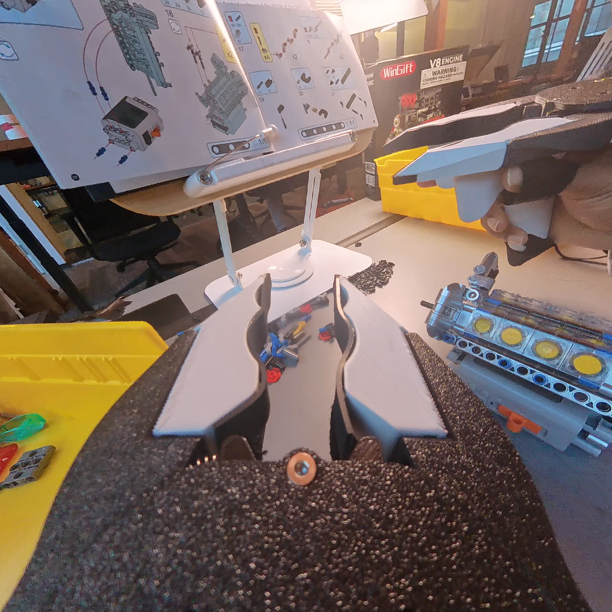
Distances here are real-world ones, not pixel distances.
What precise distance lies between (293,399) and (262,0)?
1.261 ft

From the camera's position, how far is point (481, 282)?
0.176m

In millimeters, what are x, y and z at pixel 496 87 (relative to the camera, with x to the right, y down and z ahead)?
(2283, -2615, 3073)

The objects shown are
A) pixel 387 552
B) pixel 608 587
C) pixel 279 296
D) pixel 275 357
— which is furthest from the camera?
pixel 279 296

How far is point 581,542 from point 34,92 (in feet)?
1.219

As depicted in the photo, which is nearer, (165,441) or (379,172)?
(165,441)

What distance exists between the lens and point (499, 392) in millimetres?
166

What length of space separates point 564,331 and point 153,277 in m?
2.155

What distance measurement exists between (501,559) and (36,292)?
2644 millimetres

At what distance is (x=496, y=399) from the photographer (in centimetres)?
17.1

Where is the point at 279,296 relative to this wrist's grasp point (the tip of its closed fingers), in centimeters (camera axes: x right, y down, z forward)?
(-3.6, 0.1, 19.2)

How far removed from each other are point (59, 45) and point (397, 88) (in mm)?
552

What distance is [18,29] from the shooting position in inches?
5.37

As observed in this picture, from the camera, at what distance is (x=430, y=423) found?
0.213ft

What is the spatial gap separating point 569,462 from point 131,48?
1.242 ft

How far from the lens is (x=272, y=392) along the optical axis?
0.228 metres

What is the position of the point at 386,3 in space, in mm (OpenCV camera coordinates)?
(151, -567, 482)

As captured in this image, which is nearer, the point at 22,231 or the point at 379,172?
the point at 379,172

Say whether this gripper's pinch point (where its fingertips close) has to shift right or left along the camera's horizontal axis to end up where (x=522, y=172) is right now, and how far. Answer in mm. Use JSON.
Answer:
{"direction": "right", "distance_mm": 142}

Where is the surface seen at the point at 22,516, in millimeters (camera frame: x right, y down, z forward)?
(-194, 144, 176)

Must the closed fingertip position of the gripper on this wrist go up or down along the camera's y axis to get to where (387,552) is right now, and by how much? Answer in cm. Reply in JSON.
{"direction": "down", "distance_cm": 5.4}

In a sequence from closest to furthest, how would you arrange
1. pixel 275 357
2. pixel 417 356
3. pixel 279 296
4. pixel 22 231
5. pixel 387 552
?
pixel 387 552 < pixel 417 356 < pixel 275 357 < pixel 279 296 < pixel 22 231

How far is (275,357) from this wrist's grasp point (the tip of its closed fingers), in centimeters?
12.5

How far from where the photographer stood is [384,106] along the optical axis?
1.689ft

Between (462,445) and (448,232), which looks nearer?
(462,445)

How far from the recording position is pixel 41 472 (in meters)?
0.196

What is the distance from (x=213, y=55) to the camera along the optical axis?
0.211 m
